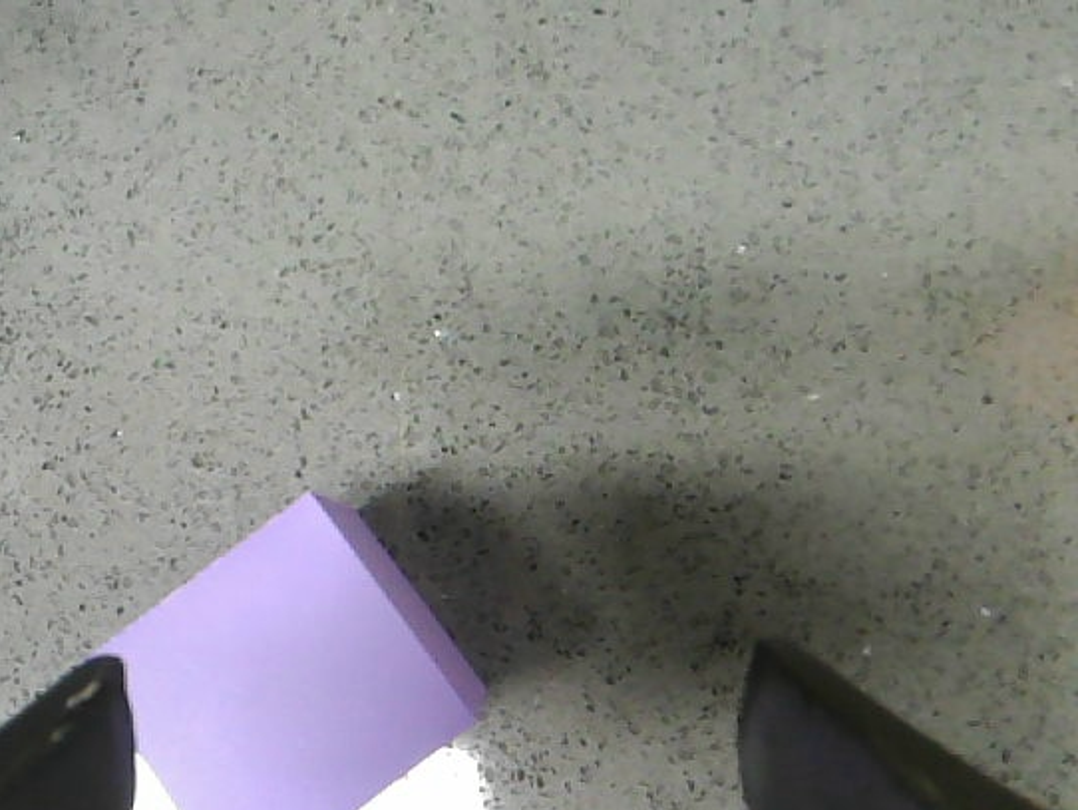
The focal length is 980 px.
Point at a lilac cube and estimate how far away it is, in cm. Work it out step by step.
Pixel: (297, 677)
Edge pixels: (200, 574), (367, 800)
Span in pixels = sqrt((367 - 200)**2 + (800 - 574)**2) = 281 px
Real span ~ 5.7 cm
Distance = focal length * real span / span in pixels = 980 * 5.7 / 281 = 19.9 cm
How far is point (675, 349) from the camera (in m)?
0.264
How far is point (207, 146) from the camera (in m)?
0.283
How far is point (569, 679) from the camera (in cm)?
25.5
